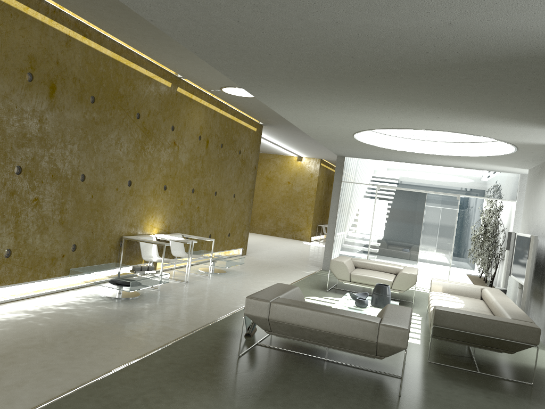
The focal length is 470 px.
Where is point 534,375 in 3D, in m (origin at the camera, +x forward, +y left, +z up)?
(4.69, -2.60, -1.70)

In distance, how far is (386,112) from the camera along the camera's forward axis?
565cm

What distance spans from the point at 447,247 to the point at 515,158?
2912mm

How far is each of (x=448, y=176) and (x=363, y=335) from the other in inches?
284

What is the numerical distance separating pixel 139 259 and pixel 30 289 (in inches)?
82.5

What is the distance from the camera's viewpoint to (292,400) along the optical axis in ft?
11.8

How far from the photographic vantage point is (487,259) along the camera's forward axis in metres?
10.6

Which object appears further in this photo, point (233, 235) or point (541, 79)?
point (233, 235)

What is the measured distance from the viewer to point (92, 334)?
448 cm

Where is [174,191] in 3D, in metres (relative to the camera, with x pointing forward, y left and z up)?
(8.21, 1.70, 0.23)

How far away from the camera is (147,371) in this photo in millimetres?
3771

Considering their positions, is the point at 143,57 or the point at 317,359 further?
the point at 143,57

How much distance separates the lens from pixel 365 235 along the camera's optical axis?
35.5ft

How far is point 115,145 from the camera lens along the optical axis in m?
6.54

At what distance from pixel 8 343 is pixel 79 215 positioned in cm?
229

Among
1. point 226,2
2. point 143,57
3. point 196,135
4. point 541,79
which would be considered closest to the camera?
point 226,2

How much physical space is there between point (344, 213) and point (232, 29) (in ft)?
26.0

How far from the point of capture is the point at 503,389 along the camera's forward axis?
14.7 feet

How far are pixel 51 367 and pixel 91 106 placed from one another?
3.49 metres

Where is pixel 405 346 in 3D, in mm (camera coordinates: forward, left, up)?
(3928, -1110, -1185)

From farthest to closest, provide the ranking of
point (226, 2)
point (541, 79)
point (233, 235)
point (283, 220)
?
point (283, 220) > point (233, 235) > point (541, 79) > point (226, 2)

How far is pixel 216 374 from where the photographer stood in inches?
154

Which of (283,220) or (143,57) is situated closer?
(143,57)
